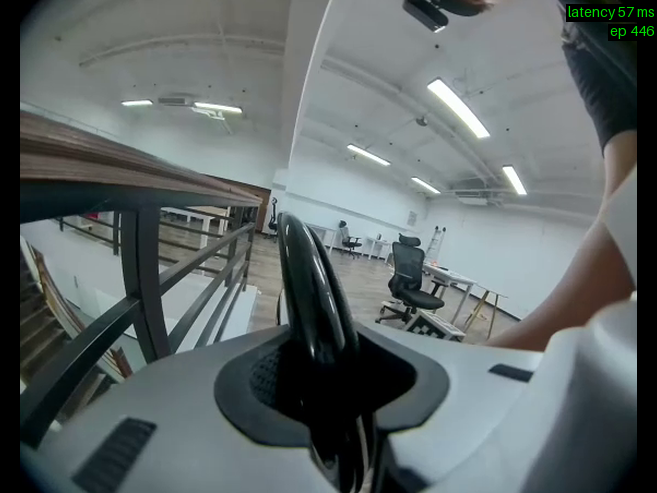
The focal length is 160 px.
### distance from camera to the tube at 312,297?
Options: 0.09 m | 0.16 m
0.09 m

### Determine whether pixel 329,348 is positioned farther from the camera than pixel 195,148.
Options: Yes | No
No

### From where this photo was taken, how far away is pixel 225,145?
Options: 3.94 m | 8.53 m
3.94 m

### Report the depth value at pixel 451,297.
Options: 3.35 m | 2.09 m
3.35 m

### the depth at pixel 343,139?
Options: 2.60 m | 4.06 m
4.06 m

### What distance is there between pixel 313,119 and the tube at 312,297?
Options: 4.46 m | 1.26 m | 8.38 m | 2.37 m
4.46 m

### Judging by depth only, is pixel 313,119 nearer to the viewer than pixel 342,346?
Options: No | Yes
No

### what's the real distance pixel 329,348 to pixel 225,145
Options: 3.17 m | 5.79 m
5.79 m

